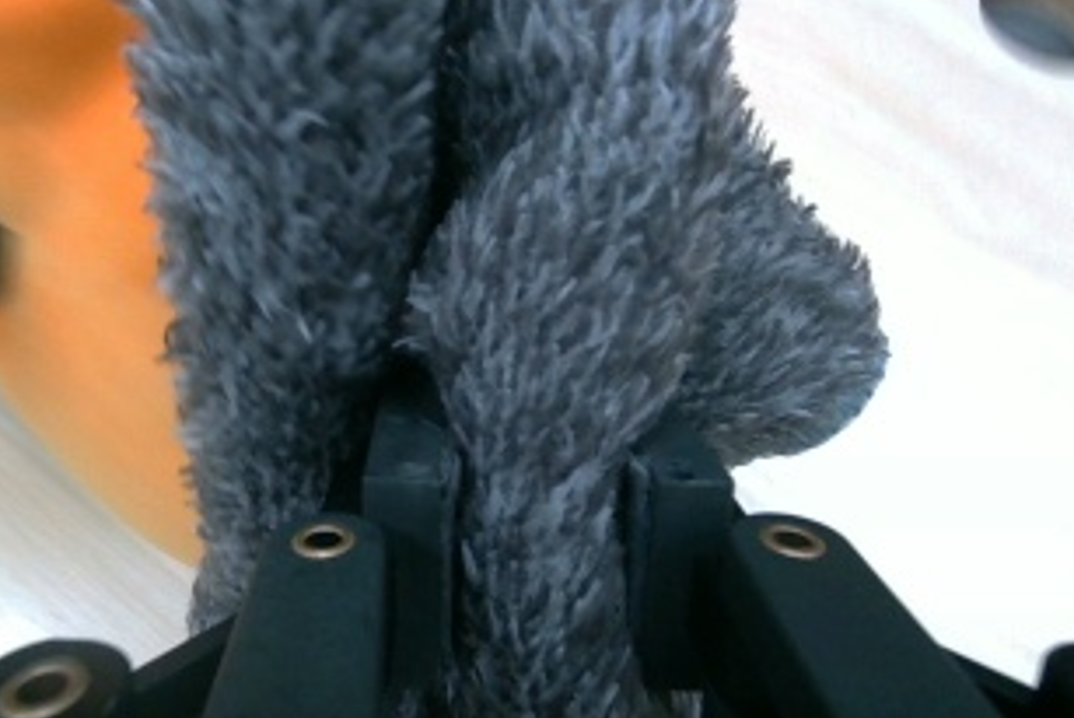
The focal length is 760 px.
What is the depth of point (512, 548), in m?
0.074
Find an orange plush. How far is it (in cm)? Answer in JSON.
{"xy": [43, 267], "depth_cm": 11.7}
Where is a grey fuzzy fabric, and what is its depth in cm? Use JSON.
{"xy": [533, 267], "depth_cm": 7.2}
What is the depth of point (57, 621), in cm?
18.2
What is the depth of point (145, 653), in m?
0.180
